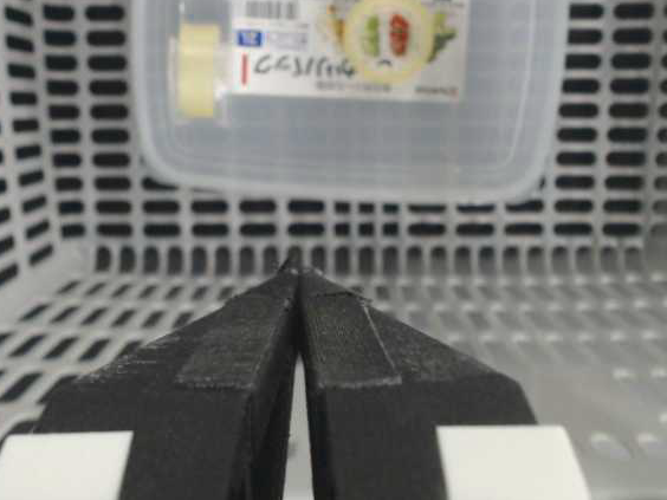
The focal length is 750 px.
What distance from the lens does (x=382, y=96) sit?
0.370 m

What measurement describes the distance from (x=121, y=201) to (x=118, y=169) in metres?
0.021

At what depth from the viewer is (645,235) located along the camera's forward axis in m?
0.461

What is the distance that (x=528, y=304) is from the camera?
1.364 ft

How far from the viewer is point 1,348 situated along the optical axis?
34.7 cm

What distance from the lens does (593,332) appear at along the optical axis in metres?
0.377

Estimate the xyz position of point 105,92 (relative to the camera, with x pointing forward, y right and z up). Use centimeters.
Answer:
(45.2, -13.8, 9.5)

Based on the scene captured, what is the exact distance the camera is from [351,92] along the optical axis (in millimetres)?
371

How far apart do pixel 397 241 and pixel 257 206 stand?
0.293 feet

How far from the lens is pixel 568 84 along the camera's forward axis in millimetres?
451

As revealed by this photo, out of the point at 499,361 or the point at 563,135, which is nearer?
the point at 499,361

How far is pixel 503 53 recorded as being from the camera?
370 millimetres

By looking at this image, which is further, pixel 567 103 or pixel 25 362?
pixel 567 103

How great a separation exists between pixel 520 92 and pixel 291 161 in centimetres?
11.8

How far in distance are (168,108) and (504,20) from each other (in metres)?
0.169

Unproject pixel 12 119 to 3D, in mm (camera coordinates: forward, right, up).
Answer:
(398, -172, 70)

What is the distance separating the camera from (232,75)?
1.206ft

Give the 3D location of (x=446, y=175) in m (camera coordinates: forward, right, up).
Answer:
(0.379, 0.057, 0.037)

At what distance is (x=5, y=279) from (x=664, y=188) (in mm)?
387

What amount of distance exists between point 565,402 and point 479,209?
0.562 feet

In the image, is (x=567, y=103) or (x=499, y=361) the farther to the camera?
(x=567, y=103)
